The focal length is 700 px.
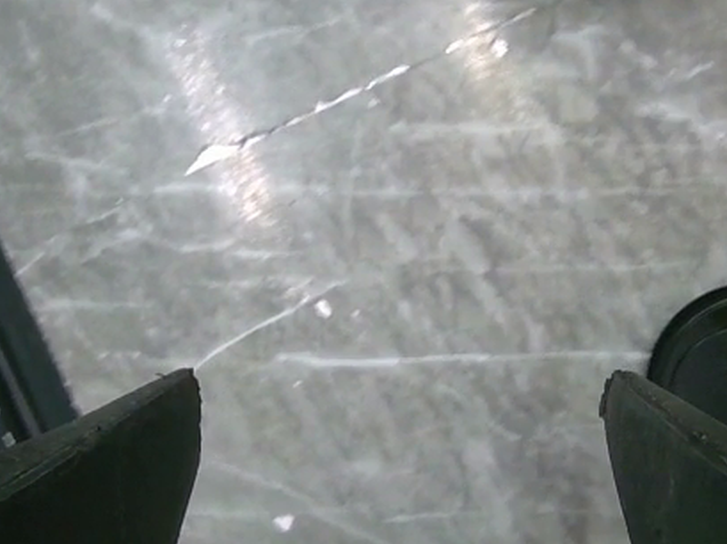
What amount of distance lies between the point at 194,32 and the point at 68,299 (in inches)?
5.56

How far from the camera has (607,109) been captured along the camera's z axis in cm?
30.5

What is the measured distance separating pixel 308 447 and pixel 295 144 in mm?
143

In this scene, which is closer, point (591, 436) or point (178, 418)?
point (178, 418)

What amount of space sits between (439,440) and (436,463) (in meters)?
0.01

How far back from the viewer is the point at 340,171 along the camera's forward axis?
1.071 feet

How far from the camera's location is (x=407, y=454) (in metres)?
0.33

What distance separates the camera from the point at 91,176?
34.7cm

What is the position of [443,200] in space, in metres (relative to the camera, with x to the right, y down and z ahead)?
(0.037, -0.033, 0.319)

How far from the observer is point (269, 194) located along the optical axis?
0.33 m

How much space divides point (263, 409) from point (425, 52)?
18.3 cm

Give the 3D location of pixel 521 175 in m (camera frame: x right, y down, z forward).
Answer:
(0.072, -0.044, 0.313)

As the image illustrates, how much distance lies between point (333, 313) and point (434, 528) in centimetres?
11.4

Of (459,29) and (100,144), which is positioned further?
(100,144)

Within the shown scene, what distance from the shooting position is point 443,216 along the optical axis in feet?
1.05

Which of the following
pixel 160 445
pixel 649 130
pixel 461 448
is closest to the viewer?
pixel 160 445

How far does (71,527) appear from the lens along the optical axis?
9.8 cm

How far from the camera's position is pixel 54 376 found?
0.36 m

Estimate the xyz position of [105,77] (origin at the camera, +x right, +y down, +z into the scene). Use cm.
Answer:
(-12.0, -9.1, 34.3)

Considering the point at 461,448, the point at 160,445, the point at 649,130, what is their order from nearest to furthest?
1. the point at 160,445
2. the point at 649,130
3. the point at 461,448

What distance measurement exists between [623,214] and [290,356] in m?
0.17

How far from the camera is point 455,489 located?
0.33 metres
